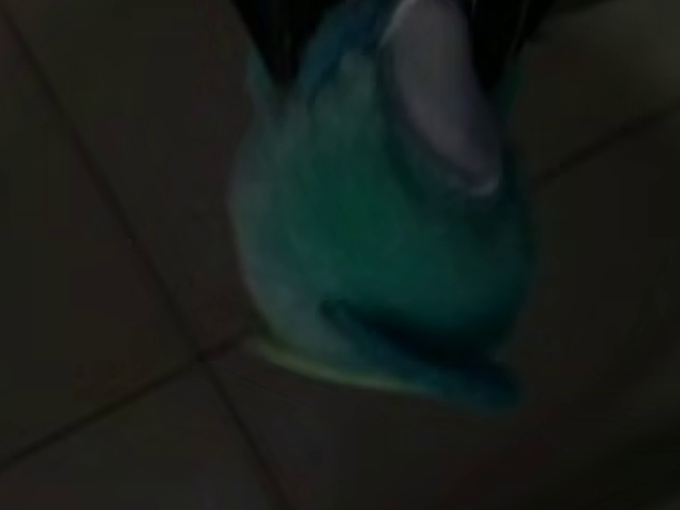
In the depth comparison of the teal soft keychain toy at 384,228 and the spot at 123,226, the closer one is the teal soft keychain toy at 384,228.
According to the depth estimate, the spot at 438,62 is 7.0 centimetres from the camera.
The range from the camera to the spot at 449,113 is 7.1 centimetres.
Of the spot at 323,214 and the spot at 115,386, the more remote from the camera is the spot at 115,386.
